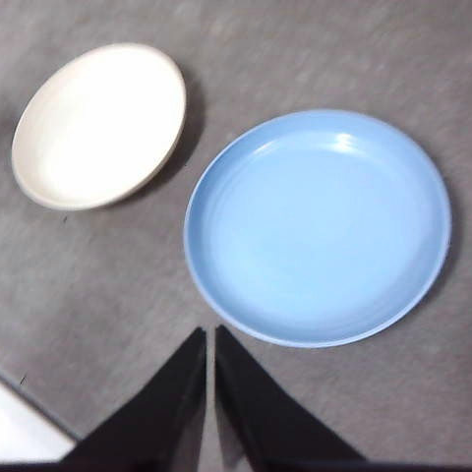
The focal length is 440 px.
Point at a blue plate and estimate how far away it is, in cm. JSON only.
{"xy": [320, 225], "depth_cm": 36.0}
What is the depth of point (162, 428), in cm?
7.4
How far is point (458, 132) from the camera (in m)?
0.360
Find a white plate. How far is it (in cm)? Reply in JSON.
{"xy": [98, 130], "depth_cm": 48.2}
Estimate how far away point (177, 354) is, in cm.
10.4
